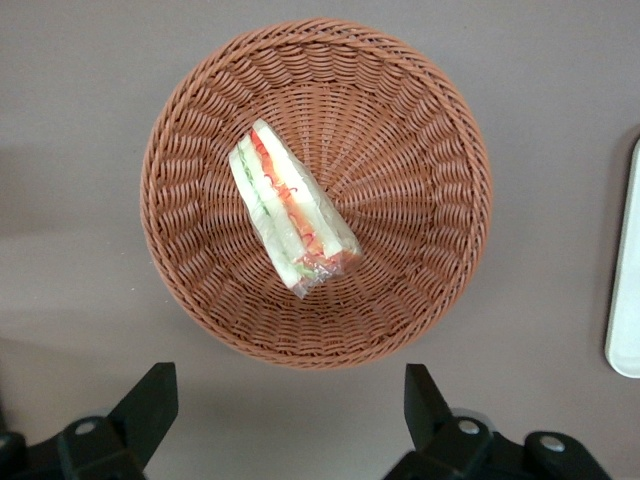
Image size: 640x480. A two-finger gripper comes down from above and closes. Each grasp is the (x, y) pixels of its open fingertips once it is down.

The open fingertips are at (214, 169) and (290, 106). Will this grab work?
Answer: No

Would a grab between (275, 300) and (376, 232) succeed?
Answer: Yes

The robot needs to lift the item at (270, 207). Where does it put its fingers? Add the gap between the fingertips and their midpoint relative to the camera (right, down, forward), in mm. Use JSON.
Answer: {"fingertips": [[252, 268], [351, 202]], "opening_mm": 86, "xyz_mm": [-16, -6, 277]}

